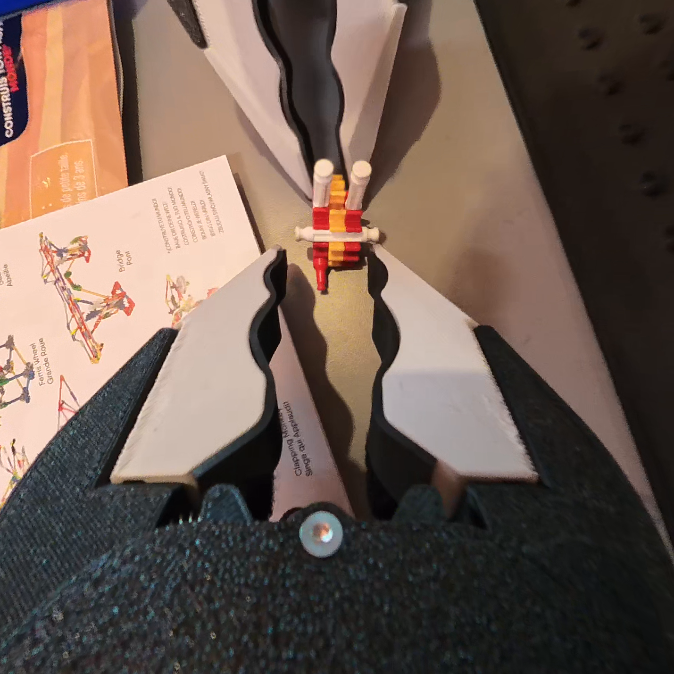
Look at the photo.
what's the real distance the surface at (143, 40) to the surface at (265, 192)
110 millimetres.
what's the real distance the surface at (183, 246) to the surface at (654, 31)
207 millimetres.
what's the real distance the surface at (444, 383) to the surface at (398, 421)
14 millimetres.
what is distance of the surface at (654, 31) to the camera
138 millimetres.
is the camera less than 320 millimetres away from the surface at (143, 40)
Yes.
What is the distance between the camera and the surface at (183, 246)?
154 millimetres.
